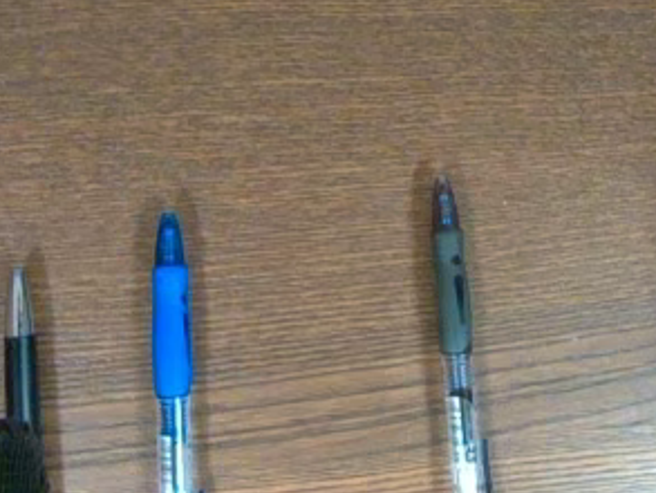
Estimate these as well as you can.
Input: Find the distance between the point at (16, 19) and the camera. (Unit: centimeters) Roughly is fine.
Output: 23 centimeters.
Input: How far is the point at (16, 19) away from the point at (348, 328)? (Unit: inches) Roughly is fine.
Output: 6 inches.
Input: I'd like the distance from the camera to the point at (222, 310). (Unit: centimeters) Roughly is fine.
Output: 24 centimeters.
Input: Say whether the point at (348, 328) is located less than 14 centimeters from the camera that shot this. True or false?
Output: False.
